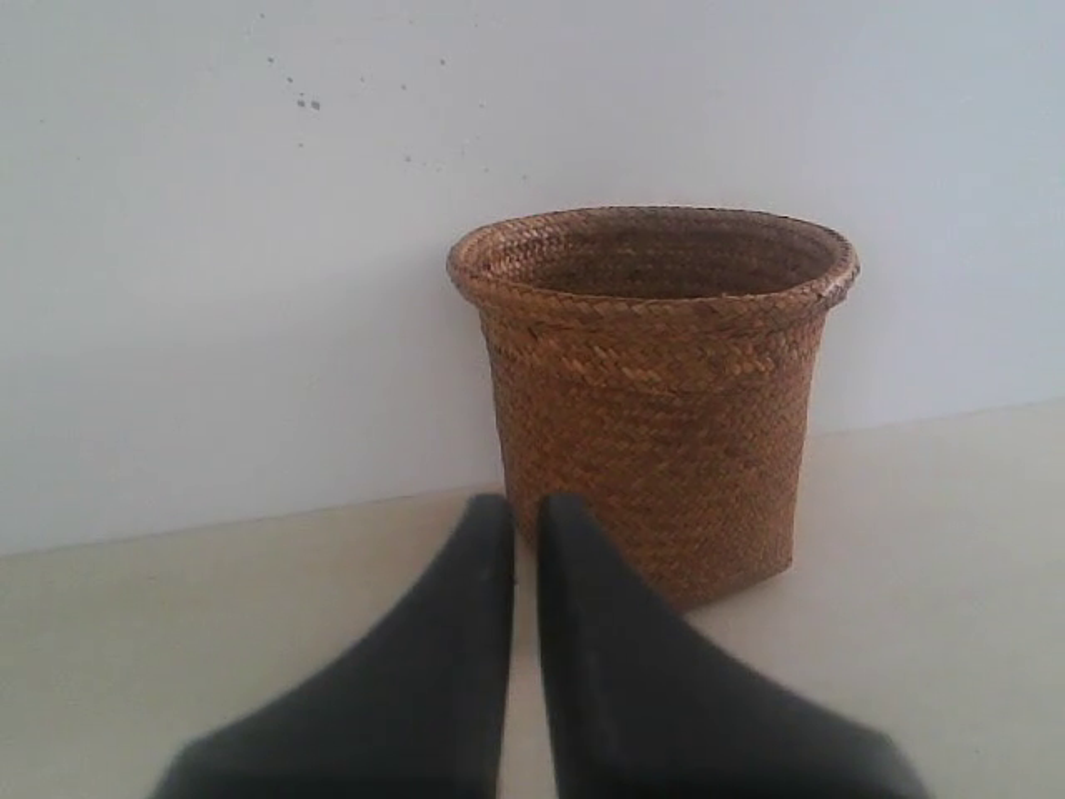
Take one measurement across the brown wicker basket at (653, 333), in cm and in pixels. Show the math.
True size: about 20.5 cm
Edges: (490, 356), (804, 429)
Size in the image = sqrt((804 - 490)^2 + (429 - 356)^2) = 322 px
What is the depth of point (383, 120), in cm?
58.8
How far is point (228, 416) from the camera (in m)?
0.617
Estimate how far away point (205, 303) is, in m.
0.587
